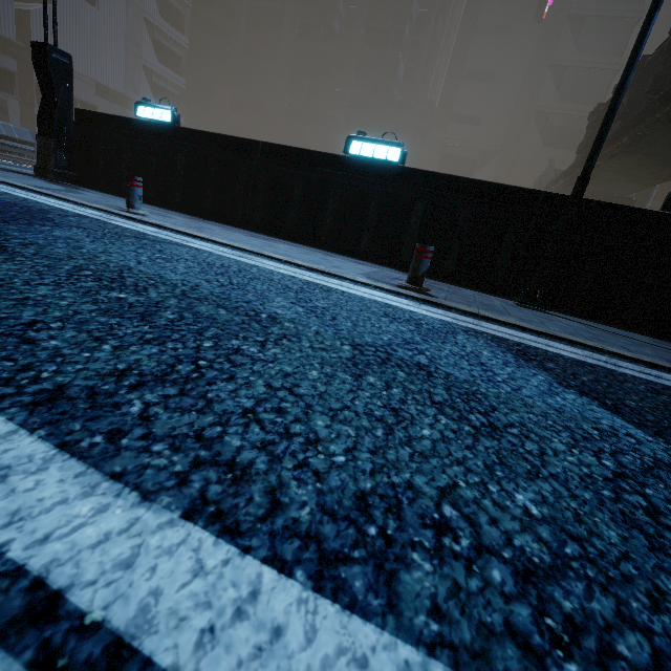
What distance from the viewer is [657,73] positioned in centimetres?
1523

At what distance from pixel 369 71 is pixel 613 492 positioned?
6816cm

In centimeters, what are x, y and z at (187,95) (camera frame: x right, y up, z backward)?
(-2880, 4650, -6512)

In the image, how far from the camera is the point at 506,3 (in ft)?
161

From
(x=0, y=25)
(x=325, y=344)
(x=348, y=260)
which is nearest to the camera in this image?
(x=325, y=344)

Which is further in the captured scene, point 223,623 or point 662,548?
point 662,548

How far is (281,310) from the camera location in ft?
7.03

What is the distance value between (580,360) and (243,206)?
24.6 feet

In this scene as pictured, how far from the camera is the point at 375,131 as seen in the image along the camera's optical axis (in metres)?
56.0

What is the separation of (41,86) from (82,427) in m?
12.0

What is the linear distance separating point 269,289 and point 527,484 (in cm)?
212

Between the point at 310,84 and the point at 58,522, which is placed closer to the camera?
the point at 58,522

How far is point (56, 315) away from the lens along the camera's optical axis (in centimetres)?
135

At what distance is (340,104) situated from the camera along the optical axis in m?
59.8

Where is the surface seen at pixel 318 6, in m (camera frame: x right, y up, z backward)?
(-2.80, 53.18, -54.28)

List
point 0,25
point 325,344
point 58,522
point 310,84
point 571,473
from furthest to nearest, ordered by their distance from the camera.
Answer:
point 310,84 > point 0,25 > point 325,344 > point 571,473 > point 58,522

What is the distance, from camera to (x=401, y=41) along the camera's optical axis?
170ft

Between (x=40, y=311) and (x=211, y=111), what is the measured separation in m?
83.1

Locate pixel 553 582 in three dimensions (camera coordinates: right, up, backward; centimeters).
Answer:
(45, -51, -69)

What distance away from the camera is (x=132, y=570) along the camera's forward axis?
21.1 inches

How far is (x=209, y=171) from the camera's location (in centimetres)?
813

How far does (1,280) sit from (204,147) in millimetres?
7894

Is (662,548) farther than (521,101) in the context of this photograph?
No
